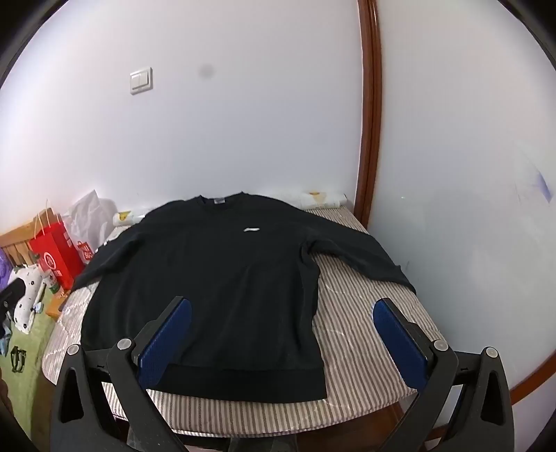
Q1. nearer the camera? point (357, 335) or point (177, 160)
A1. point (357, 335)

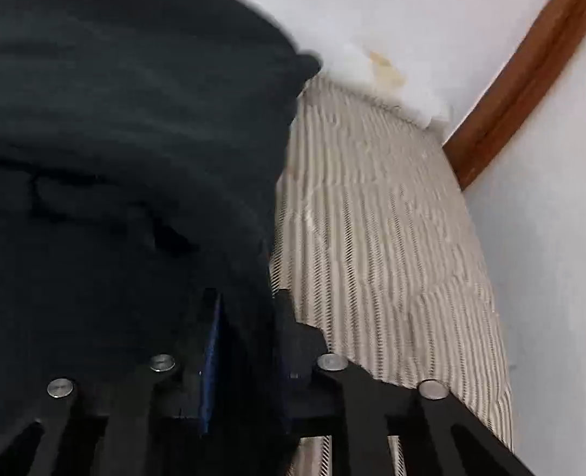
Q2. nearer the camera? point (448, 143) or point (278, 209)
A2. point (278, 209)

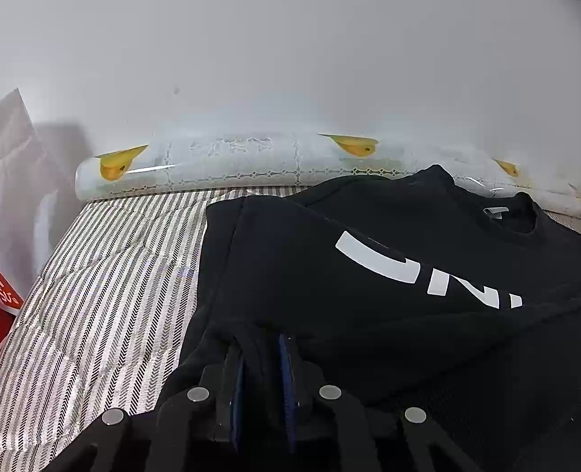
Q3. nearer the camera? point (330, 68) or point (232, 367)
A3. point (232, 367)

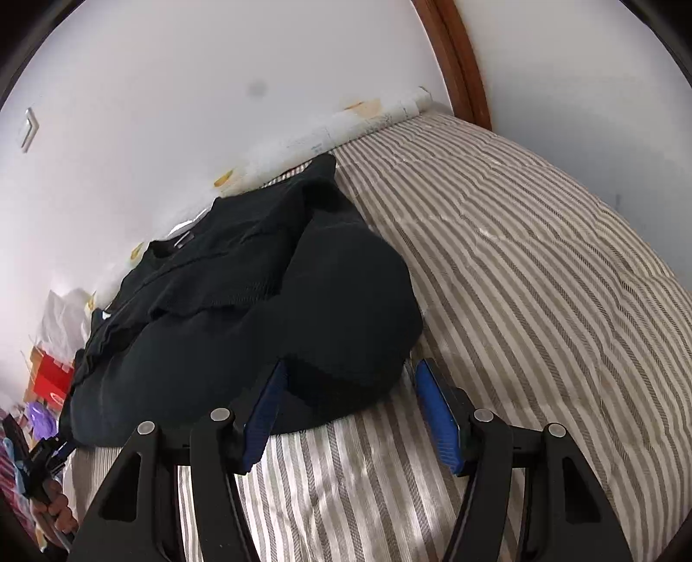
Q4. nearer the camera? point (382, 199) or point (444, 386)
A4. point (444, 386)

